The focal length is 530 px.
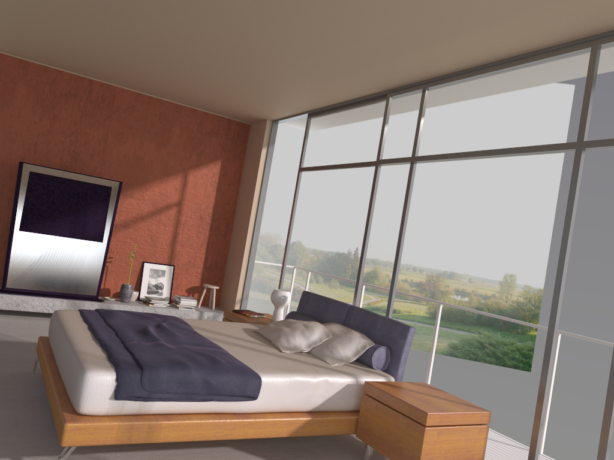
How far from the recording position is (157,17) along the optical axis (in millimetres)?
4592

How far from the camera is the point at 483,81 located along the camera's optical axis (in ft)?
15.8

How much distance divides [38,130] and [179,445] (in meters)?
5.01

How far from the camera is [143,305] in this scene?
7.11m

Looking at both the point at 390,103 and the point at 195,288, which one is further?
the point at 195,288

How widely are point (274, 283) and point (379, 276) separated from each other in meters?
4.88

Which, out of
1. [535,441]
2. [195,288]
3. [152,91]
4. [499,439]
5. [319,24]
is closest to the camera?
[535,441]

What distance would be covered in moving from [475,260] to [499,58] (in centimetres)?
2036

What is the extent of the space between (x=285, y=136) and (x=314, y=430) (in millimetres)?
22418

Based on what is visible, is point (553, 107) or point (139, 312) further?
point (553, 107)

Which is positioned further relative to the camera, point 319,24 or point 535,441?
point 319,24

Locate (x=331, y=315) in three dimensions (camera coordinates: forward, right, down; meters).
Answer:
(4.99, 0.23, 0.81)

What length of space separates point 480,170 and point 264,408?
22.2 metres

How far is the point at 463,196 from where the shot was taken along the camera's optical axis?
23.8 metres

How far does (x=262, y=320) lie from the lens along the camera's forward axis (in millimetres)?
5618

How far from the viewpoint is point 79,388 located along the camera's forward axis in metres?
2.87

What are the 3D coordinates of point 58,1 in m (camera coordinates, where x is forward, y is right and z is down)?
(4.62, -2.16, -1.99)

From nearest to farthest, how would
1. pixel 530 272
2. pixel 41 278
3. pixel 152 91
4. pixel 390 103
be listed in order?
pixel 390 103 → pixel 41 278 → pixel 152 91 → pixel 530 272

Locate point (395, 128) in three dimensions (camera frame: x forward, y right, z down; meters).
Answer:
(24.40, 4.06, -4.66)

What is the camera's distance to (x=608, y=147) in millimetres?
3444

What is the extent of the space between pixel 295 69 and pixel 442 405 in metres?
3.51

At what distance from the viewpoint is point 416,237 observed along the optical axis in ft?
78.7

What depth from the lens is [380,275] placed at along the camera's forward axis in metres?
24.1
